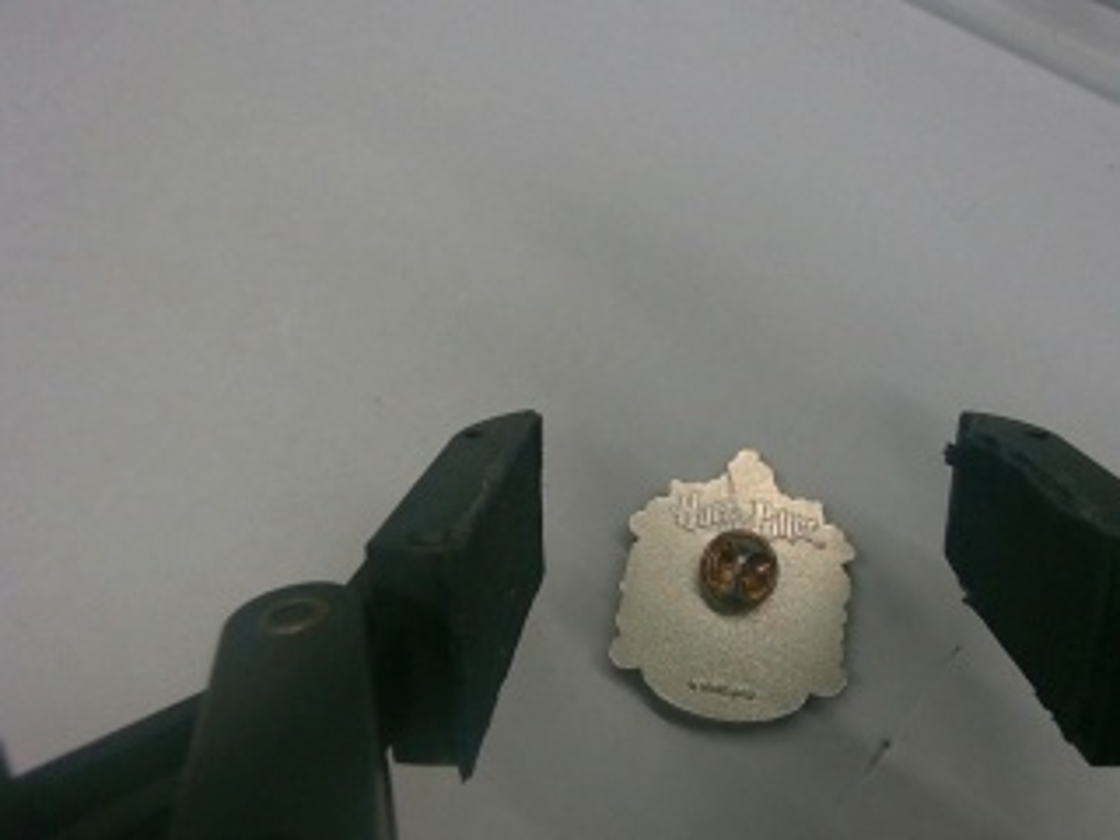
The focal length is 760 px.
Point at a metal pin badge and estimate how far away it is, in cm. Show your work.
Location: (733, 617)
Opposite edges: (725, 719), (739, 454)
Span in pixels = sqrt((739 - 725)**2 + (719 - 454)**2) = 265 px
True span ~ 4.0 cm
Distance from the camera = focal length * true span / span in pixels = 760 * 4.0 / 265 = 11.5 cm
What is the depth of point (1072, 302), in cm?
13.6
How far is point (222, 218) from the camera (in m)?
0.14
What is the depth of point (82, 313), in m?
0.13
